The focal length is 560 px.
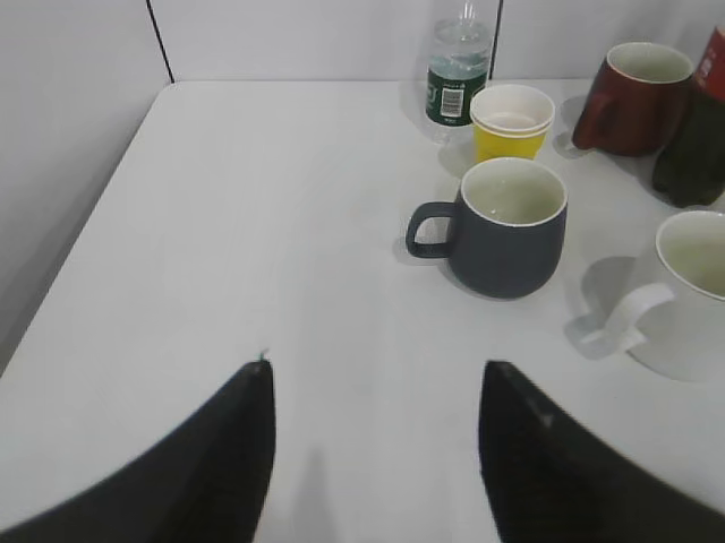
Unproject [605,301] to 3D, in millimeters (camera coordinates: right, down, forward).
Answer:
(189, 38, 436)

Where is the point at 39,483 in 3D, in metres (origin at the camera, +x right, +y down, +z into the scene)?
(-0.201, 0.144, 0.349)

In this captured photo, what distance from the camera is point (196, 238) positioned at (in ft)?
1.627

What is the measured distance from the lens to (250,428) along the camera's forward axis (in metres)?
0.099

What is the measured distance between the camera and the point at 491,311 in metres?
0.432

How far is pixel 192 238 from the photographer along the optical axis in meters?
0.496

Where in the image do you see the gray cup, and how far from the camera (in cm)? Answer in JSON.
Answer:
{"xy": [509, 226], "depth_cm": 38.0}

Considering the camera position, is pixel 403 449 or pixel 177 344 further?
pixel 177 344

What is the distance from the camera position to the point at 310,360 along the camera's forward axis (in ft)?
1.327

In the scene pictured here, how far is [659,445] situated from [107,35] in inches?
23.71

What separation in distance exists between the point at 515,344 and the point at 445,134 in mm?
260

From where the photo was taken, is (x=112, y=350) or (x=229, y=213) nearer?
(x=112, y=350)

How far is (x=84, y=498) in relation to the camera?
70mm

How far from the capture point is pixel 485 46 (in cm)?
52.6

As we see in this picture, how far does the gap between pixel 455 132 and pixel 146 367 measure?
1.214ft

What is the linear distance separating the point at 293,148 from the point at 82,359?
29.0 cm

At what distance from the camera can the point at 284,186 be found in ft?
1.786

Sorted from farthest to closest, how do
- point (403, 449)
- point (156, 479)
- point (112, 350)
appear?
1. point (112, 350)
2. point (403, 449)
3. point (156, 479)
